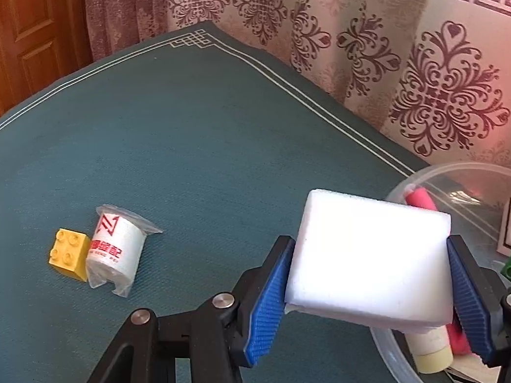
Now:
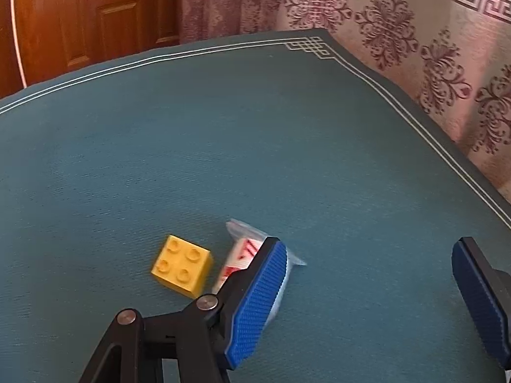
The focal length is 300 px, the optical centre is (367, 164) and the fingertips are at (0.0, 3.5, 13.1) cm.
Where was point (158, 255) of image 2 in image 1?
[52, 246]
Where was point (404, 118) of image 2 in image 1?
[273, 81]
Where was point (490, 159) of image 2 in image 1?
[365, 101]
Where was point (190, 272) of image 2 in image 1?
[72, 255]
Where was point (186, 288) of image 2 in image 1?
[70, 269]
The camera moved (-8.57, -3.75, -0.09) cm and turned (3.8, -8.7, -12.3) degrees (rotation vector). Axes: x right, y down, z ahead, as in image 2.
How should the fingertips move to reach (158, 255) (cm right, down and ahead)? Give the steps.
Match in image 1: (52, 246)
Lens distortion: too large to triangulate
Estimated depth ≈ 16.6 cm
Right of the camera ≈ -14.7 cm
Down from the camera ≈ 6.3 cm
Offset = (right, down, depth) − fingertips = (-14.7, 6.3, 16.6) − (0.0, 3.5, 13.1) = (-14.7, 2.8, 3.5) cm
Between the fingers? no
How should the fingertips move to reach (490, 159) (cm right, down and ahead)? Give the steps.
Match in image 1: (365, 101)
Lens distortion: too large to triangulate
Estimated depth ≈ 33.6 cm
Right of the camera ≈ 14.6 cm
Down from the camera ≈ -0.6 cm
Offset = (right, down, depth) − fingertips = (14.6, -0.6, 33.6) − (0.0, 3.5, 13.1) = (14.6, -4.1, 20.5) cm
Between the fingers? no
